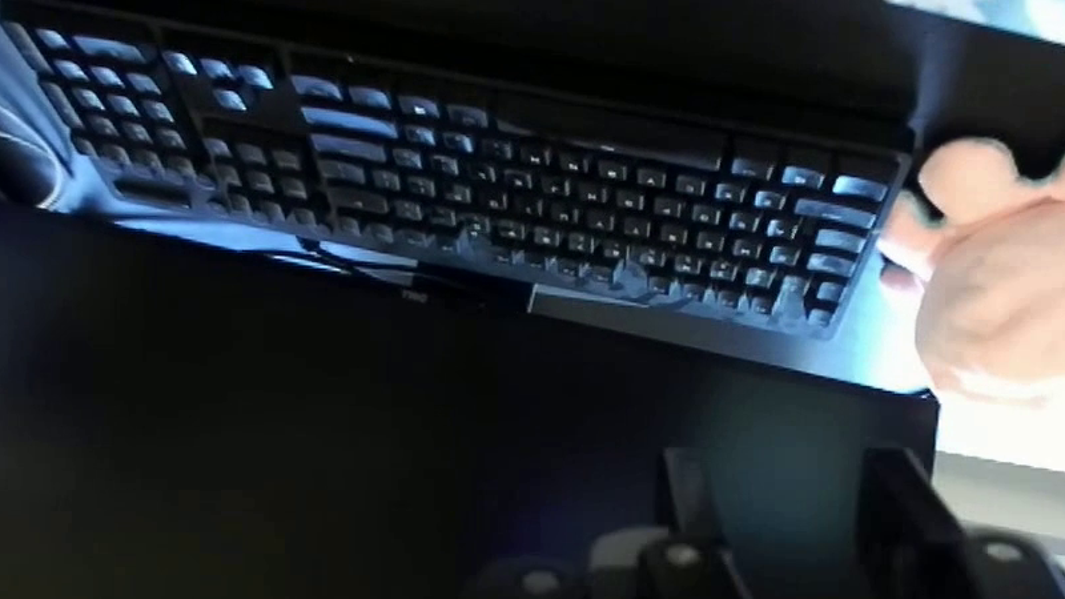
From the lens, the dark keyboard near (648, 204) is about 0.452m away.
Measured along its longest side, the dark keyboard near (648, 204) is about 0.393m.
